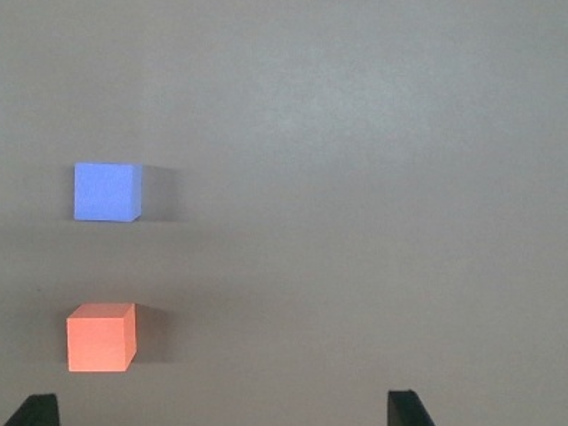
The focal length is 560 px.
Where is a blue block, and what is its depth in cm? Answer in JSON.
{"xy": [108, 189], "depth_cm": 58.1}
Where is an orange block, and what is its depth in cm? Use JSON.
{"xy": [99, 327], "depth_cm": 60.1}
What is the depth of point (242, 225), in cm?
65.2
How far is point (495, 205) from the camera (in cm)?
65.4
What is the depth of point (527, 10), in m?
0.633
